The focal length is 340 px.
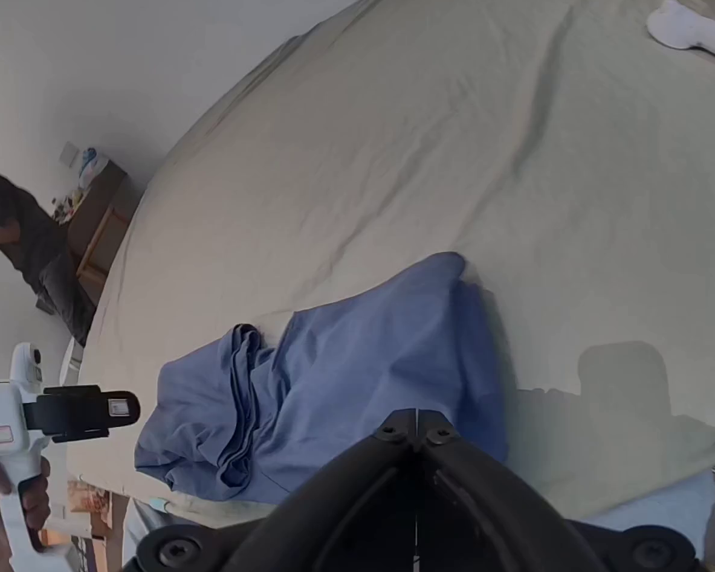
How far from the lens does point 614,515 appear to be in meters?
0.125

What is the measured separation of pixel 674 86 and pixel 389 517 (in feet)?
1.333

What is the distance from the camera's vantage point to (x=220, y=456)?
0.908ft

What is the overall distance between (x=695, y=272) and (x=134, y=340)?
0.854m

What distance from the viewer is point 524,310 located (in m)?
0.216

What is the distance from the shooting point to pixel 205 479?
11.34 inches

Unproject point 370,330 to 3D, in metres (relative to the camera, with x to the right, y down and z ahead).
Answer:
(0.008, 0.027, 0.209)

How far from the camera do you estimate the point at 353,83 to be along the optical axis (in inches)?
22.03

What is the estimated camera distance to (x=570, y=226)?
218 mm

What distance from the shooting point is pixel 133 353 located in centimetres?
61.0

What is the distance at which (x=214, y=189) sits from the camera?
2.342 ft

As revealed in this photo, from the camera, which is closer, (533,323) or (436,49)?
(533,323)

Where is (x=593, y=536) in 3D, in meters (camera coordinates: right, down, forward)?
(0.044, 0.052, 0.046)

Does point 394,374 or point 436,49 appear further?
point 436,49

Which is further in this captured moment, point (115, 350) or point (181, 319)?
point (115, 350)

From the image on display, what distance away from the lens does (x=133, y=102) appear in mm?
1307

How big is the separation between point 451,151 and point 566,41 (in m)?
0.234

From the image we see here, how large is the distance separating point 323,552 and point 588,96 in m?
0.391

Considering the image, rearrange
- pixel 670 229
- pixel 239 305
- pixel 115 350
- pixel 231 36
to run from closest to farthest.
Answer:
pixel 670 229, pixel 239 305, pixel 115 350, pixel 231 36

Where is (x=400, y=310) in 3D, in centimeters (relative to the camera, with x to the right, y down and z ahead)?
(2.5, 1.5, 20.4)

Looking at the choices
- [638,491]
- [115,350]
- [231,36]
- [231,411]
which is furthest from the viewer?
[231,36]

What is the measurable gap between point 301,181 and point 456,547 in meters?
0.479

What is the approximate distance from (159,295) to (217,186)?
0.264 m
